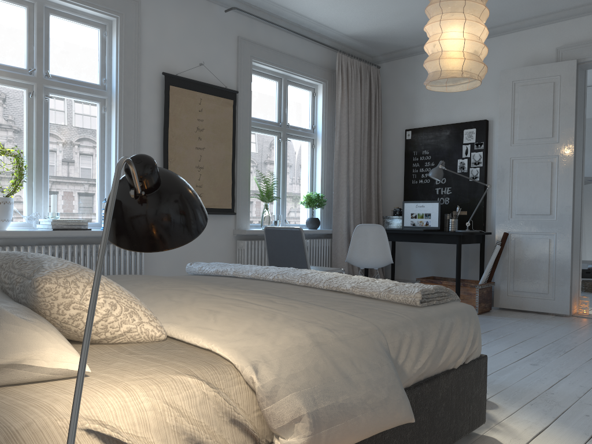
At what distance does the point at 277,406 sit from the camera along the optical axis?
112cm

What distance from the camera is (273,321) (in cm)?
143

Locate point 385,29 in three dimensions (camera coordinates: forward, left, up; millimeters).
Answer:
(5251, -915, 2072)

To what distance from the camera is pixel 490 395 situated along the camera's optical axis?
252cm

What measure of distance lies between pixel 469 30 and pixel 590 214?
4.94 meters

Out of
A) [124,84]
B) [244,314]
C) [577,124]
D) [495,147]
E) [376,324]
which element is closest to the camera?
[244,314]

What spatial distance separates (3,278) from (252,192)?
3.85 meters

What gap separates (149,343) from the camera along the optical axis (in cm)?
129

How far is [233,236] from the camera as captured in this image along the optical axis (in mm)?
4754

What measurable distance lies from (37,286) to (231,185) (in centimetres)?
362

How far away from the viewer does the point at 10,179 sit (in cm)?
347

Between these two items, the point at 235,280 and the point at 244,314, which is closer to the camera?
the point at 244,314

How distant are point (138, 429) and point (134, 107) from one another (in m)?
3.43

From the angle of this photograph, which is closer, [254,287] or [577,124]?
[254,287]

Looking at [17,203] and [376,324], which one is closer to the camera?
[376,324]

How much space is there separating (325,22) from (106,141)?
2.52m

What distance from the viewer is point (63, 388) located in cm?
95

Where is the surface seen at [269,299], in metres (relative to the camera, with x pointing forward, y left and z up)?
(1.65, 0.08, -0.22)

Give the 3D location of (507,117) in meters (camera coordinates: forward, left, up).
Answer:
(4.98, -2.05, 1.11)

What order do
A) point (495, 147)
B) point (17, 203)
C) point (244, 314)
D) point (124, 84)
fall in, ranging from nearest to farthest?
point (244, 314) < point (17, 203) < point (124, 84) < point (495, 147)

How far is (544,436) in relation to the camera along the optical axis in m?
2.05

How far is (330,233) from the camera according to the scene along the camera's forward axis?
5.50 m

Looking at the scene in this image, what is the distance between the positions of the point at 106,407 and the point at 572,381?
105 inches
